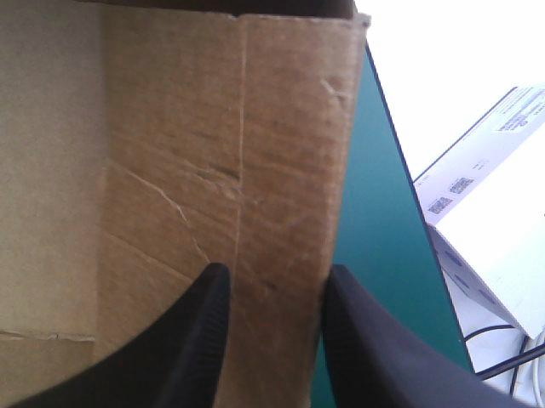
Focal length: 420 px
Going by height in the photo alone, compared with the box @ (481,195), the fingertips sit lower.
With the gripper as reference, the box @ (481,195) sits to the right.
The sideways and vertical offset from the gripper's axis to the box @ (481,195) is 12.8 centimeters right and 2.6 centimeters down.
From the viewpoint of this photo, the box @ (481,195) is 26.2 centimeters away.
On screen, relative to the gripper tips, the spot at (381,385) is lower.
